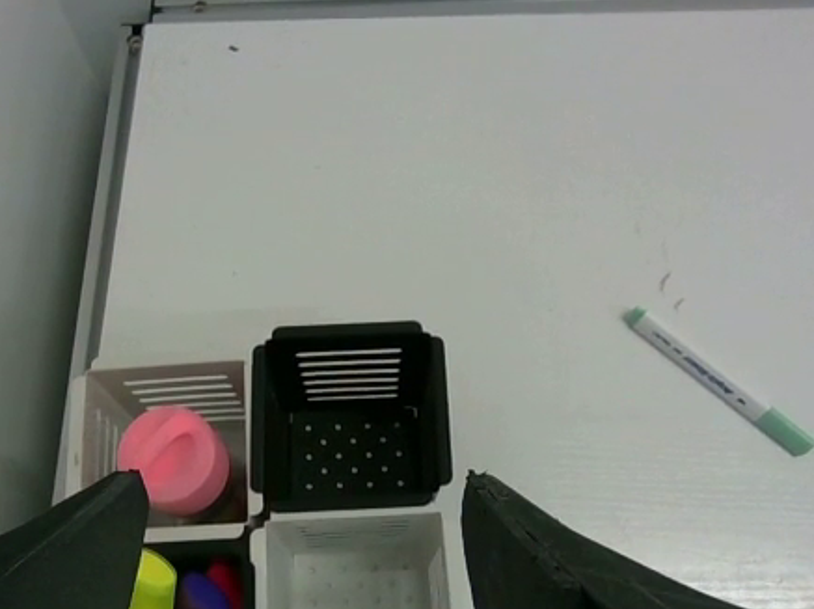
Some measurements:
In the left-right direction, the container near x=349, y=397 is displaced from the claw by 0.8 inches to the right.
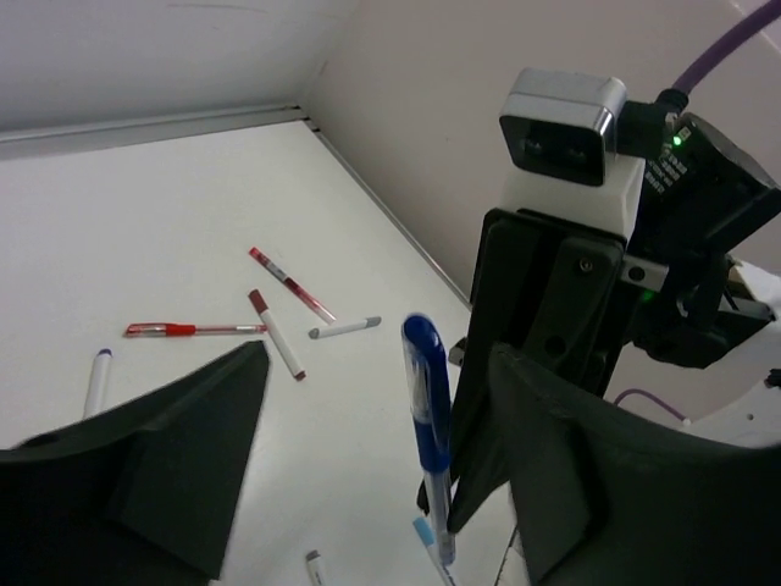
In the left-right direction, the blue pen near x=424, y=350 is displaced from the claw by 0.6 inches to the right.
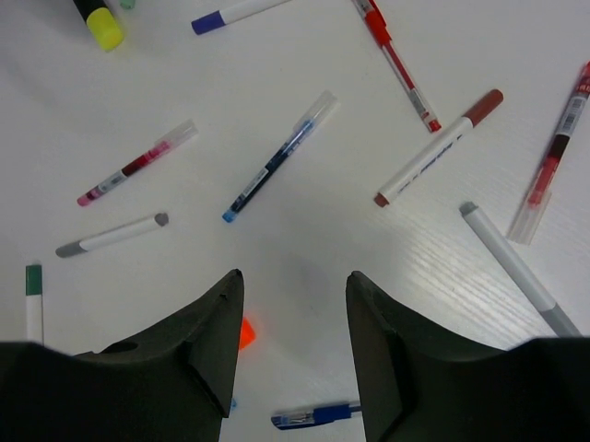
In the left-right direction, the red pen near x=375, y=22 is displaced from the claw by 2.6 inches to the right.
